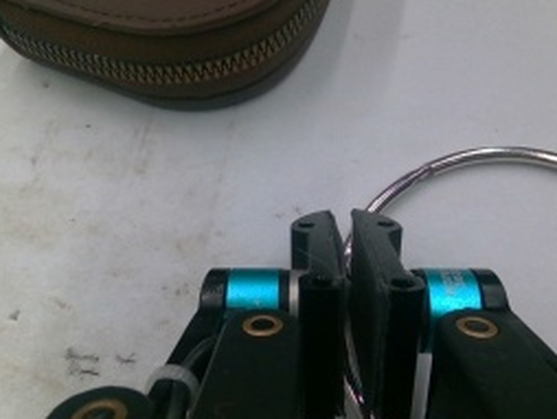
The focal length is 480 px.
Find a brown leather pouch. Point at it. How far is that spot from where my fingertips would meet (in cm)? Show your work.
Where the fingertips would meet: at (341, 279), depth ≈ 11.4 cm
Brown leather pouch: at (185, 44), depth ≈ 11.2 cm
Ahead = object depth - fingertip depth = 11.2 - 11.4 = -0.2 cm
Right of the fingertips ≈ -3.7 cm
Down from the fingertips ≈ -5.5 cm
Straight-line distance = sqrt(ahead^2 + right^2 + down^2) = sqrt((-0.2)^2 + (-3.7)^2 + (-5.5)^2) = 6.6 cm
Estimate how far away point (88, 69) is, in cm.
12.4
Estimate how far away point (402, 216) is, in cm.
12.1
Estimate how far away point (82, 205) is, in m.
0.122
